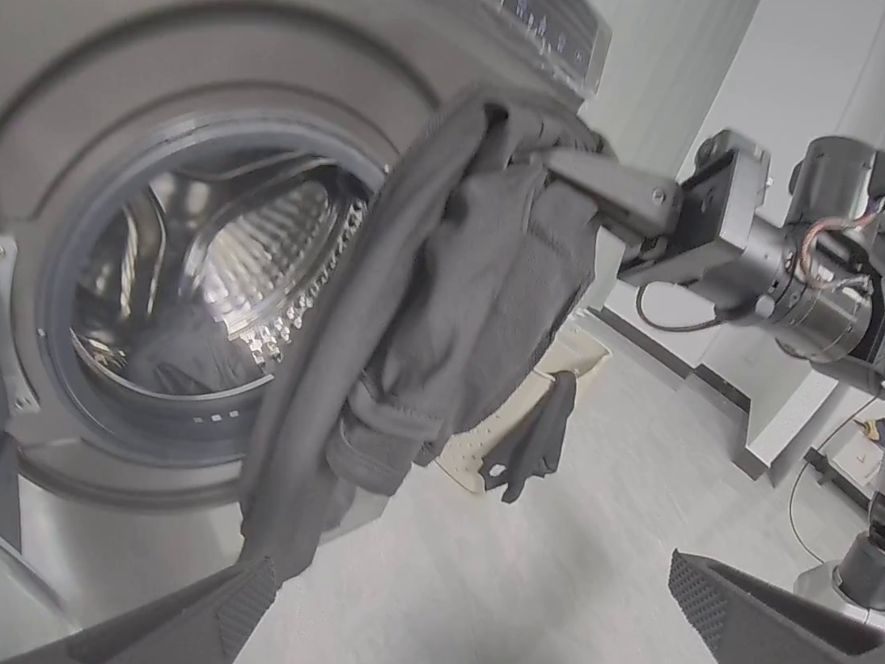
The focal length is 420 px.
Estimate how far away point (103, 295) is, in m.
0.442
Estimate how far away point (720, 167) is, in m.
0.174
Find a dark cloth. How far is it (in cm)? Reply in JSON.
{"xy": [460, 277], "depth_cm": 17.2}
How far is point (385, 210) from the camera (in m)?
0.179
